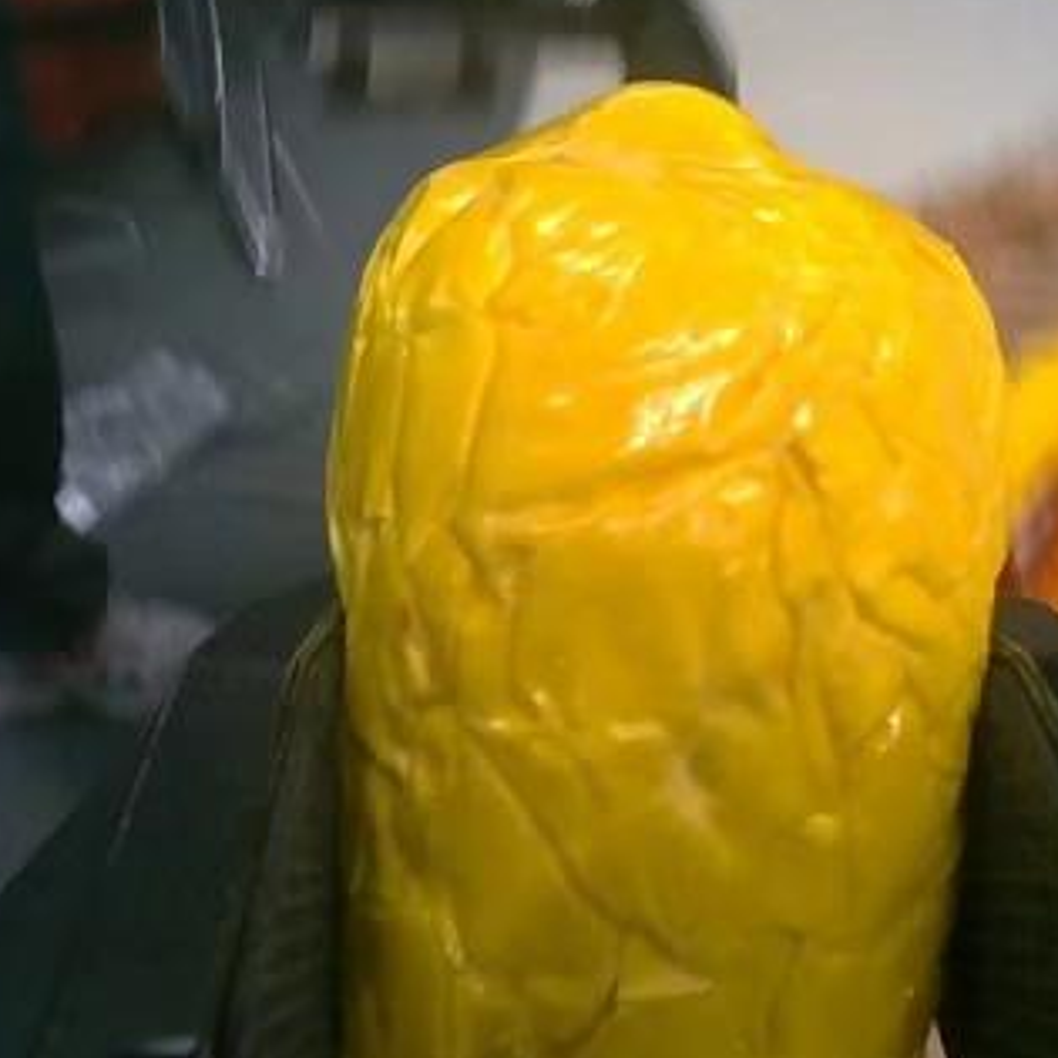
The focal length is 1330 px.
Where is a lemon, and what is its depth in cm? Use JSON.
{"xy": [643, 696], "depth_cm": 6.8}
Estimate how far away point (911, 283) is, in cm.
7.8
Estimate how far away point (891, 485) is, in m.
0.072
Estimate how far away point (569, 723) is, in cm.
6.8
